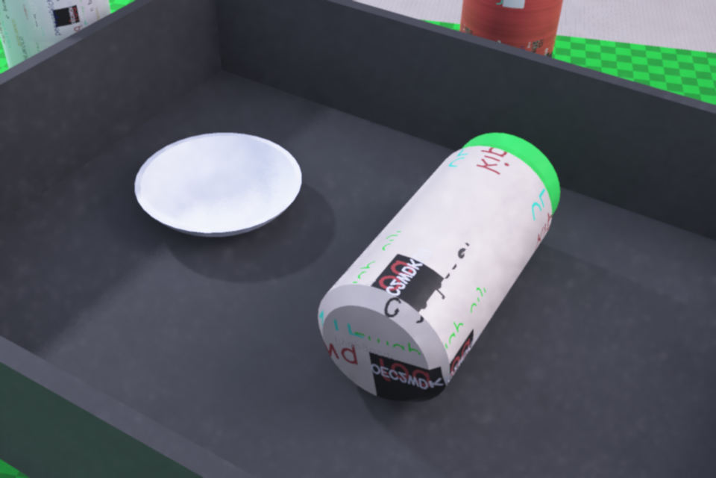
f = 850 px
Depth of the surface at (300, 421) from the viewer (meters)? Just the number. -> 0.358
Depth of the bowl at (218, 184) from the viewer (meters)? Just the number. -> 0.474
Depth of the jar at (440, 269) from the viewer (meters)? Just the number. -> 0.344
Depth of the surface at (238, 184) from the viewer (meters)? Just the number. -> 0.474
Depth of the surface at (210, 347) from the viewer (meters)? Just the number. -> 0.388
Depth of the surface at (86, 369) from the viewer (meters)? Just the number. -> 0.376
